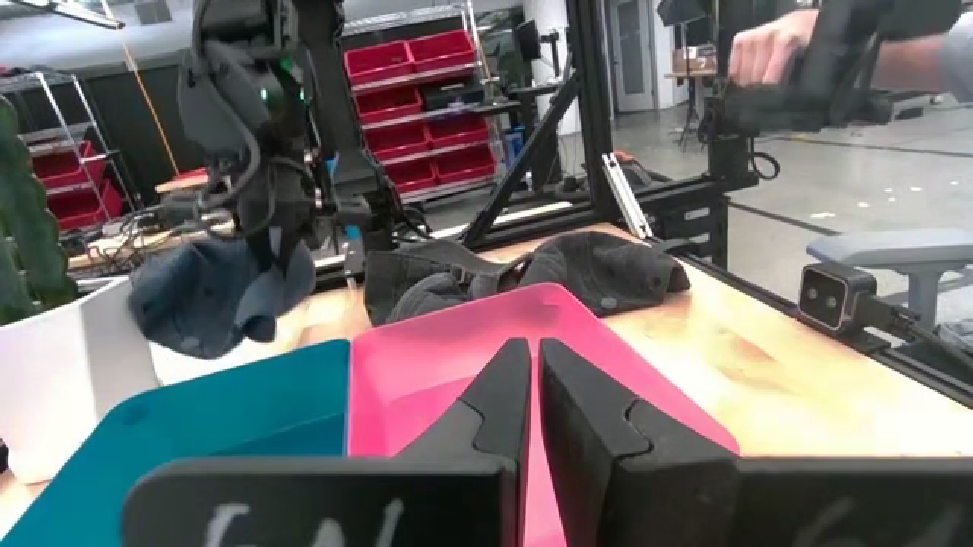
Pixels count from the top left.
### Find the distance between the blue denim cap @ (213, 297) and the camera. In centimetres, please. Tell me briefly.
Around 45.9 cm.

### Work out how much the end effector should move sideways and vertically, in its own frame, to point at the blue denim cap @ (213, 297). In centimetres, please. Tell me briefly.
Move 27.2 cm left and 11.8 cm down.

